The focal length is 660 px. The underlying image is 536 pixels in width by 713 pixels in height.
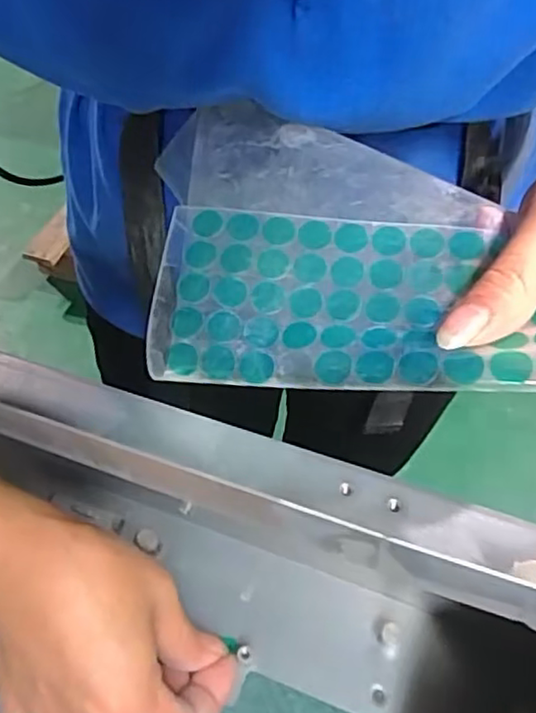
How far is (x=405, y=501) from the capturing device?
8.73 inches

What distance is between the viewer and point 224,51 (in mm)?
218

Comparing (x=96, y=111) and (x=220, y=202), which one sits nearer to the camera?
(x=220, y=202)

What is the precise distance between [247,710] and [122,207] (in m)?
0.267

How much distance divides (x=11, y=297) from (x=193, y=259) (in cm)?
132.1

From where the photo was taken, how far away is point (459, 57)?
9.14 inches

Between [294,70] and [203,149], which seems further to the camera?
[203,149]

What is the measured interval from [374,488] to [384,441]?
0.932 feet

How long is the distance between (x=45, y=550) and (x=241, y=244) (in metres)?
0.129

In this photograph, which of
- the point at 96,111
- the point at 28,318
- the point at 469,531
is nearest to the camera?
the point at 469,531

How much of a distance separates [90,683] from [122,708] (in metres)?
0.014

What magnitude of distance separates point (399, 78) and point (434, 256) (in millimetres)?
70

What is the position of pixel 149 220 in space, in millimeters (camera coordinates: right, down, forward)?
(-68, -79, 373)

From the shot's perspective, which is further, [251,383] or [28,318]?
[28,318]

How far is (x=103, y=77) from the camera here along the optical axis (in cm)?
24.4

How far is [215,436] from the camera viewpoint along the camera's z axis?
243 millimetres

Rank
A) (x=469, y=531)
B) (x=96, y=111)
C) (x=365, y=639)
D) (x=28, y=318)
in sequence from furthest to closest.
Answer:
(x=28, y=318) → (x=96, y=111) → (x=365, y=639) → (x=469, y=531)

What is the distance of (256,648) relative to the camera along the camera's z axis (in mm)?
302

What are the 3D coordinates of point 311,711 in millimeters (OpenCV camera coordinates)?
(18, 149, 287)

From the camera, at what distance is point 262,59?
0.223 m

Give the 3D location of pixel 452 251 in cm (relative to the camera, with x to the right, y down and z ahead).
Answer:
(6.2, -3.6, 22.2)

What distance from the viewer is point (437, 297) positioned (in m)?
0.216

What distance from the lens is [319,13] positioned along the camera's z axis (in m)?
0.214
